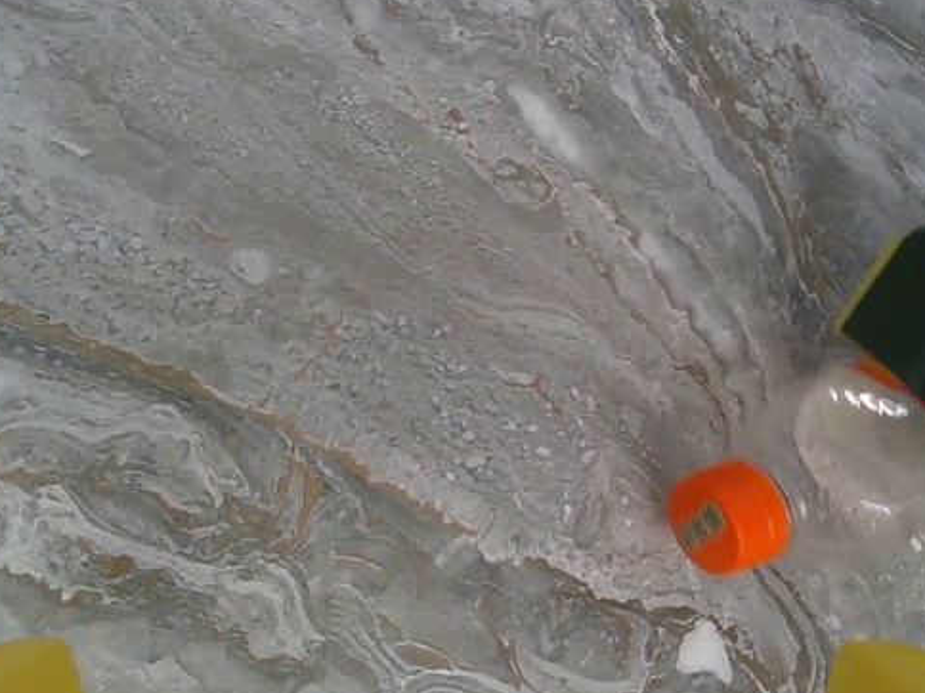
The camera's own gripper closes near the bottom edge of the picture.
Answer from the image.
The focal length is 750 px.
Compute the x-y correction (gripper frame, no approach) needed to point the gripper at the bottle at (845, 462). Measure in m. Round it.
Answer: 0.12 m to the right; 0.05 m down
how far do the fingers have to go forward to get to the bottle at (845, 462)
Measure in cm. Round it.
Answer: 13 cm
